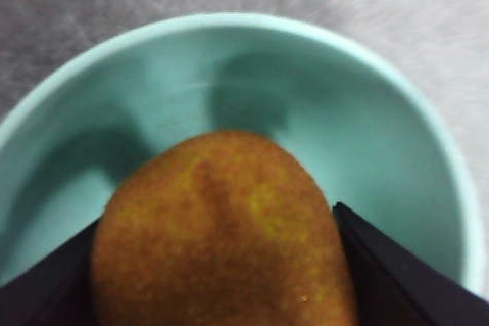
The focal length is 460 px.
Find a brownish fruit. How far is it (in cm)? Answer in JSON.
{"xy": [218, 254], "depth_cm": 8.0}
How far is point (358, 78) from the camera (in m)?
0.122
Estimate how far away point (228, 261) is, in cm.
8.0
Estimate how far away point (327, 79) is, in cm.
13.0
